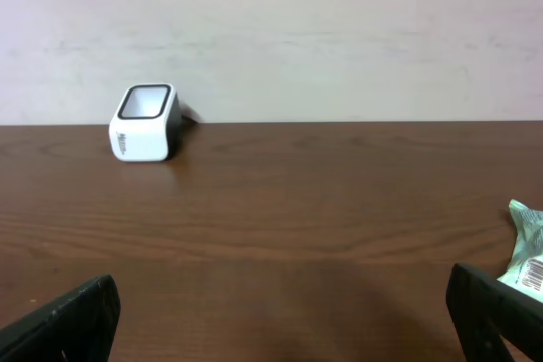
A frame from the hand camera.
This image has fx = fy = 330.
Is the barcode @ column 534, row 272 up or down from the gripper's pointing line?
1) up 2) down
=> 2
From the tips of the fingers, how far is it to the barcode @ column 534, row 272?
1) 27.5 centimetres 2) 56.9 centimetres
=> 1
